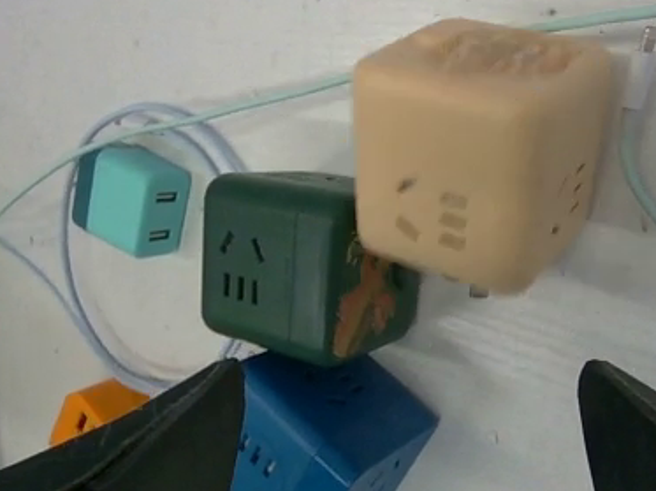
If I drag the light blue plug seen at [131, 194] straight away from the tan charger seen at [479, 117], which way does it move in the image, left or right? left
To slide the tan charger seen at [479, 117] away from the light blue plug seen at [131, 194], which way do I push it, right or left, from the camera's view? right
Were both items moved onto the same ray from the camera without changing their distances, which would be the occluder, the light blue plug seen at [131, 194] or the tan charger seen at [479, 117]? the tan charger
